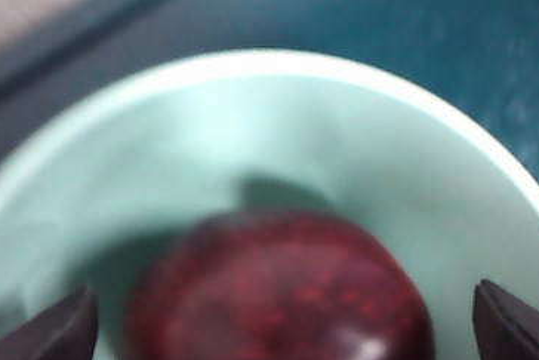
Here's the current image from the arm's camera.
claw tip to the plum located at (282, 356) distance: 0.5 in
